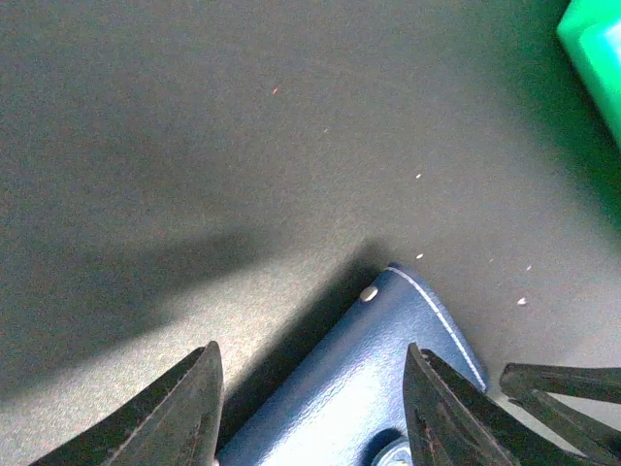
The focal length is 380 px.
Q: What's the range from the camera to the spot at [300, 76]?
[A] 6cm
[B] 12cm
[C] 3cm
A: B
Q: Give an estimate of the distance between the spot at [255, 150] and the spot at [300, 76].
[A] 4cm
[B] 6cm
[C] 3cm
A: C
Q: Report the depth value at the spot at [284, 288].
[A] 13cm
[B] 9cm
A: A
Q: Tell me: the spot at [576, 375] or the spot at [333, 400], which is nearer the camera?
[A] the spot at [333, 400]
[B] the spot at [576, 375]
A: A
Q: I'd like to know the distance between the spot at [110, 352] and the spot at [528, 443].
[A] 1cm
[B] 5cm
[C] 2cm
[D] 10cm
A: D
